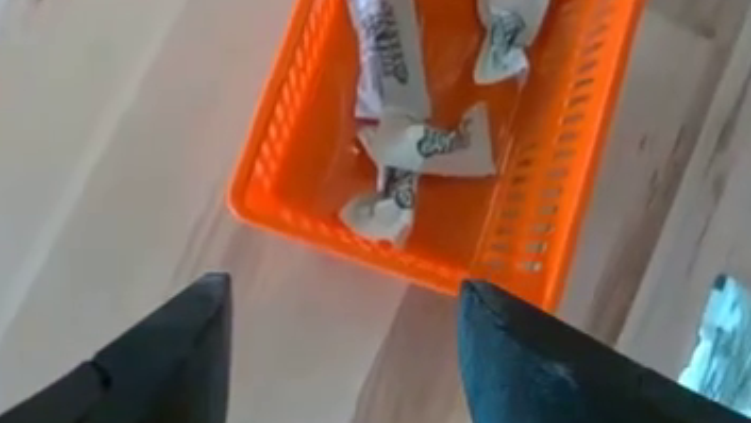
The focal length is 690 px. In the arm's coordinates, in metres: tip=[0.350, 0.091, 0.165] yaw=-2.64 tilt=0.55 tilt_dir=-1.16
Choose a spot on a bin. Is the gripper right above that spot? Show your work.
Bin: at (458, 62)
Going straight down, the gripper lands at: (294, 327)
Error right in the picture ≈ 0.069 m
Error up in the picture ≈ 0.109 m
Picture right, in the arm's axes = (cos(yaw), sin(yaw)) = (cos(-2.64), sin(-2.64)) = (-0.877, -0.481)
Picture up, in the arm's axes = (-sin(yaw), cos(yaw)) = (0.481, -0.877)
Move = error right × picture right + error up × picture up = 0.069 × (-0.877, -0.481) + 0.109 × (0.481, -0.877) = (-0.008, -0.129) m
New position = tip + move = (0.350, 0.091) + (-0.008, -0.129) = (0.342, -0.038) m
Distance to move = √((-0.008)² + (-0.129)²) = 0.129 m
Lined up (within 0.02 m)? 0.129 ≥ 0.02, so no
